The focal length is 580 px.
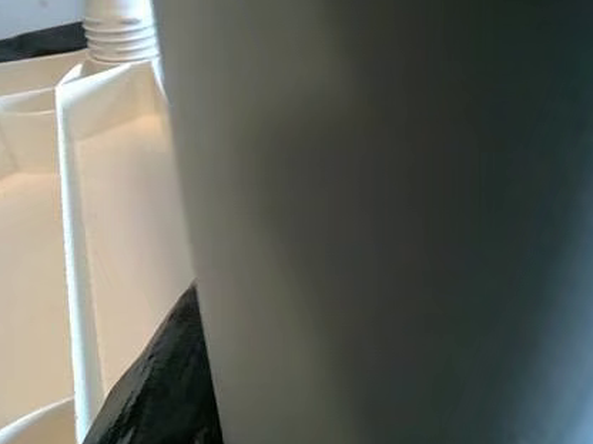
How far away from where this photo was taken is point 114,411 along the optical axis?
0.064m

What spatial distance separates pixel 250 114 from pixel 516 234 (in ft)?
0.084

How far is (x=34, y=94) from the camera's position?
34.8cm

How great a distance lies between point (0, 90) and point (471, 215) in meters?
0.367

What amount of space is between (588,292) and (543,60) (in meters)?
0.023

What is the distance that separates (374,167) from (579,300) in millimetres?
24

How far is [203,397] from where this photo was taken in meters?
0.063

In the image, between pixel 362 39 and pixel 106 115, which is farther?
pixel 106 115

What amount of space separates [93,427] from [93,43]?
1.165ft

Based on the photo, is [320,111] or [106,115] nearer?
[320,111]

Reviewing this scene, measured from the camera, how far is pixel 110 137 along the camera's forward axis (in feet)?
1.076

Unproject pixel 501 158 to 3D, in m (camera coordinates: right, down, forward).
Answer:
(0.017, -0.005, 0.047)

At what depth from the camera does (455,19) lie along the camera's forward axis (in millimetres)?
42

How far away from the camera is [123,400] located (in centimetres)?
6.5

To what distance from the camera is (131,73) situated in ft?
1.190

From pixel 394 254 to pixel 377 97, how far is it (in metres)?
0.015

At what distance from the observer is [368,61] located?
1.79 inches

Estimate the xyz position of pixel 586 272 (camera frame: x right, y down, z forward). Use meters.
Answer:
(0.027, 0.005, 0.052)

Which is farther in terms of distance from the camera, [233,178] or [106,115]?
[106,115]

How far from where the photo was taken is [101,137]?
0.329 m

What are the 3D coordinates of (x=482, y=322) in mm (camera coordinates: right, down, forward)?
(18, 10, 55)
